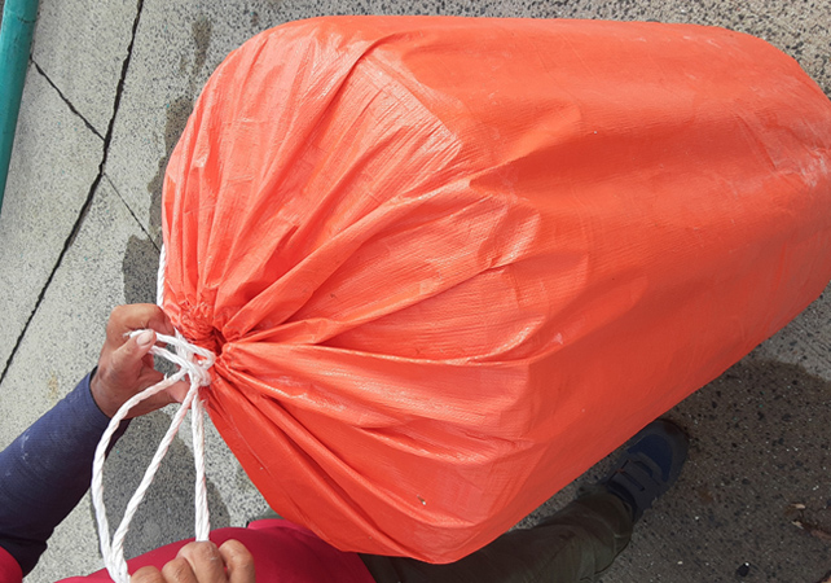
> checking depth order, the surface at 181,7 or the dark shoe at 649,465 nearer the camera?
The dark shoe at 649,465.
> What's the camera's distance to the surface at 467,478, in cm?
95.6 centimetres.
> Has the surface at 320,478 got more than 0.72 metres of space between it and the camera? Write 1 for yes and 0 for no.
1
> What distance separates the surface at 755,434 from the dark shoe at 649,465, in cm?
21.5 centimetres.
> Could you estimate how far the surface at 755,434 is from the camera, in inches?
61.8 inches.
